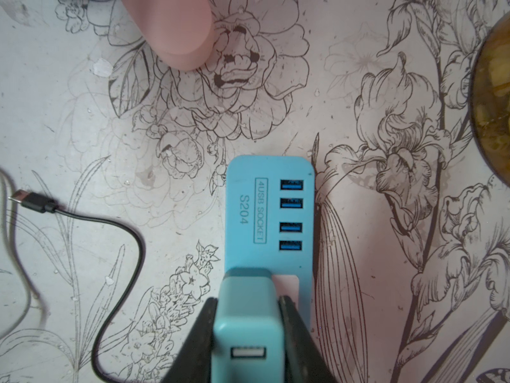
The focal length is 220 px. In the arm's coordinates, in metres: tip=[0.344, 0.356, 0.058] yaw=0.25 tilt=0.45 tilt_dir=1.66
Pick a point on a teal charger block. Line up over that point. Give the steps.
Teal charger block: at (246, 331)
Where the gripper would land: (248, 310)
Offset right in the image: about -0.002 m
Offset up in the image: about 0.007 m (as if seen from straight overhead; perspective puts the point's pixel below the landing spot)
Image right, in the arm's axes = (cos(yaw), sin(yaw)) = (cos(0.25), sin(0.25)) = (0.969, 0.247)
Image up, in the arm's axes = (-sin(yaw), cos(yaw)) = (-0.247, 0.969)
Move = offset right * image right + offset up * image up = -0.002 * (0.969, 0.247) + 0.007 * (-0.247, 0.969) = (-0.004, 0.006) m
New position = tip + move = (0.344, 0.356) + (-0.004, 0.006) = (0.340, 0.362) m
Length of the move = sqrt((-0.004)^2 + 0.006^2) = 0.007 m
Lined up to begin with (within 0.02 m)? 0.007 < 0.02, so yes
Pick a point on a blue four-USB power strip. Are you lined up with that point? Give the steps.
Blue four-USB power strip: at (244, 215)
Where the gripper would land: (248, 310)
Offset right in the image: about -0.001 m
Offset up in the image: about 0.036 m
Image right, in the arm's axes = (cos(yaw), sin(yaw)) = (cos(0.25), sin(0.25)) = (0.969, 0.247)
Image up, in the arm's axes = (-sin(yaw), cos(yaw)) = (-0.247, 0.969)
Move = offset right * image right + offset up * image up = -0.001 * (0.969, 0.247) + 0.036 * (-0.247, 0.969) = (-0.010, 0.035) m
New position = tip + move = (0.344, 0.356) + (-0.010, 0.035) = (0.334, 0.391) m
Length of the move = sqrt((-0.010)^2 + 0.035^2) = 0.036 m
Lined up (within 0.02 m)? 0.036 >= 0.02, so no
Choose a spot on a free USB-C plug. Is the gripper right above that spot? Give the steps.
Free USB-C plug: at (29, 199)
Where the gripper would land: (248, 310)
Offset right in the image: about -0.133 m
Offset up in the image: about 0.042 m
Image right, in the arm's axes = (cos(yaw), sin(yaw)) = (cos(0.25), sin(0.25)) = (0.969, 0.247)
Image up, in the arm's axes = (-sin(yaw), cos(yaw)) = (-0.247, 0.969)
Move = offset right * image right + offset up * image up = -0.133 * (0.969, 0.247) + 0.042 * (-0.247, 0.969) = (-0.139, 0.008) m
New position = tip + move = (0.344, 0.356) + (-0.139, 0.008) = (0.205, 0.364) m
Length of the move = sqrt((-0.139)^2 + 0.008^2) = 0.139 m
Lined up (within 0.02 m)? 0.139 >= 0.02, so no
